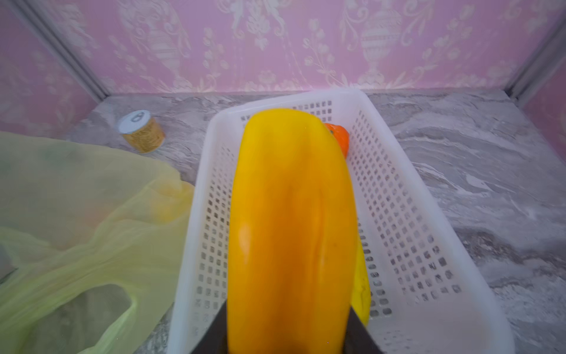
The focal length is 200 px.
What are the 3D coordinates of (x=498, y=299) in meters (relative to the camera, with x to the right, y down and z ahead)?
(0.256, 0.143, 0.236)

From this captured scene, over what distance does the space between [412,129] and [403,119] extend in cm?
3.2

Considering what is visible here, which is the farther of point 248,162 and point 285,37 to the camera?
point 285,37

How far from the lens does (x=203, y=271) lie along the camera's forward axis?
20.6cm

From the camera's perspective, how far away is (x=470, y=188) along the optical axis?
0.321 meters

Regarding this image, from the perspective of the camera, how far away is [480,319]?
14.8cm

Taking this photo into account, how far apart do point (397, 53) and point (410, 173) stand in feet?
1.193

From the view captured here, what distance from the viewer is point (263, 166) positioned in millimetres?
65

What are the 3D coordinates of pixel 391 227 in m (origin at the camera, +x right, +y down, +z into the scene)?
(0.138, 0.067, 0.254)

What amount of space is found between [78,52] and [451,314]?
0.990m

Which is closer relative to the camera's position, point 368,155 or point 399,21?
point 368,155

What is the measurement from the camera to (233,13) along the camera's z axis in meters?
0.453

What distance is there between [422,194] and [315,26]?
0.410 metres

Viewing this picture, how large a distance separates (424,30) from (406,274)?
46.0cm

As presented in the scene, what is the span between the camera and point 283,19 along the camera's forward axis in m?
0.447

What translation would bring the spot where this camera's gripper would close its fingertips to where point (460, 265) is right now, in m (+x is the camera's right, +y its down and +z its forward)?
(0.150, 0.023, 0.074)

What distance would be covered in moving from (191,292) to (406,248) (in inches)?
9.18

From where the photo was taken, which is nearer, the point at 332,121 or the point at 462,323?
the point at 462,323

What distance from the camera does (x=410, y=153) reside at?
376 millimetres

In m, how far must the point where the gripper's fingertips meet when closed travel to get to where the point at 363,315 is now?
0.162

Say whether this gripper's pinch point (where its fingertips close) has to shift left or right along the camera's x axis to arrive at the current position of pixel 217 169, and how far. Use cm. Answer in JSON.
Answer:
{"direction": "left", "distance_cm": 9.9}

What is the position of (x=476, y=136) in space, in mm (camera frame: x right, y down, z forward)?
(367, -64, 380)

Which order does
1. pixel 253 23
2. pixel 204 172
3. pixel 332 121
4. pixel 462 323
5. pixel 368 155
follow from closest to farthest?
1. pixel 462 323
2. pixel 204 172
3. pixel 368 155
4. pixel 332 121
5. pixel 253 23

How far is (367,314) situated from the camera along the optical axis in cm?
20.6

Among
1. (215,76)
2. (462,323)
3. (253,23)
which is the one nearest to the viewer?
(462,323)

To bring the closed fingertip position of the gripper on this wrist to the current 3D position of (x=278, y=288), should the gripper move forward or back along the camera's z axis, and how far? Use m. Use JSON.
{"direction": "back", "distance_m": 0.039}

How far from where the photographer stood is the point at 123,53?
1.903 ft
